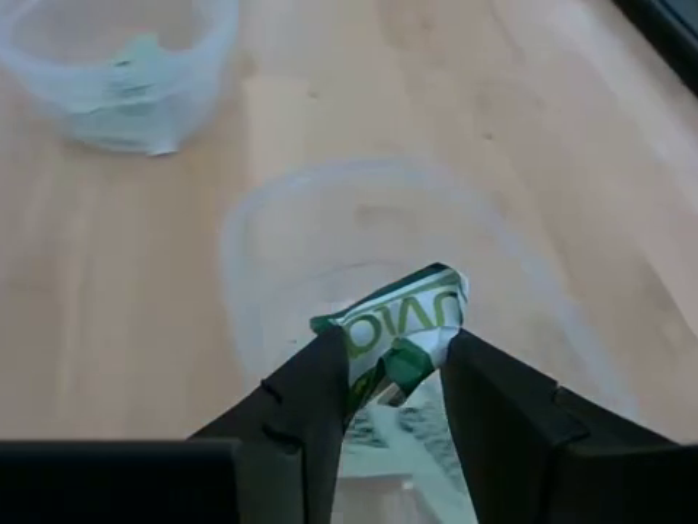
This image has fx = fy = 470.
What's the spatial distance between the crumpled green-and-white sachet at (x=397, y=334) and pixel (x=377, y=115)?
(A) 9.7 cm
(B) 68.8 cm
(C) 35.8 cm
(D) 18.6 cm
(D)

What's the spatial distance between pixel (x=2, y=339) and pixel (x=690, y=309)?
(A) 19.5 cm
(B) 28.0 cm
(B)

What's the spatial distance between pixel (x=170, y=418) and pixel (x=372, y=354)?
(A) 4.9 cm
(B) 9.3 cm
(B)

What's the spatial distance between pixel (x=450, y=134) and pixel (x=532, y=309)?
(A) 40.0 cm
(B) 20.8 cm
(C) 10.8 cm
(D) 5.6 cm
(C)

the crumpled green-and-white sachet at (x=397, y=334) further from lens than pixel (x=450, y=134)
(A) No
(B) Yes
(A)

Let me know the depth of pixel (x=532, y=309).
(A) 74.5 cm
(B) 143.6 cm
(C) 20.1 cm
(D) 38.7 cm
(C)

